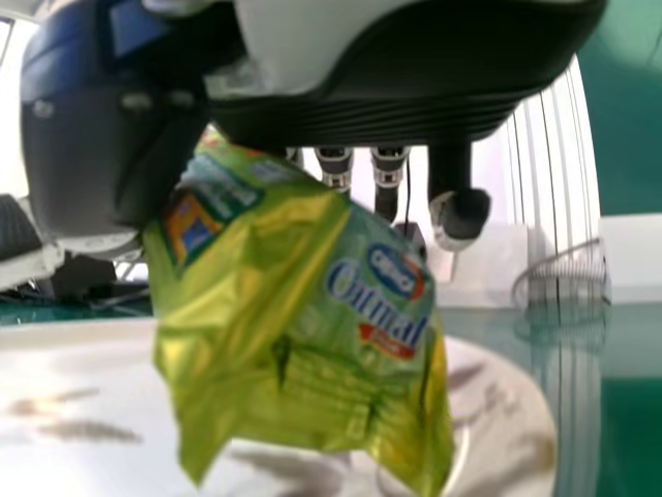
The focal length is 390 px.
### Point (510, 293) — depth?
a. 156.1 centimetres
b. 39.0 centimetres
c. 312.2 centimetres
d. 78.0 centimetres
b

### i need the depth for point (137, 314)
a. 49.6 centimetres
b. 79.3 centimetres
a

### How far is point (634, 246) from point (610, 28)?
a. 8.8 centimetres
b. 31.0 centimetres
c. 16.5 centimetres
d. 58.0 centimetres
b

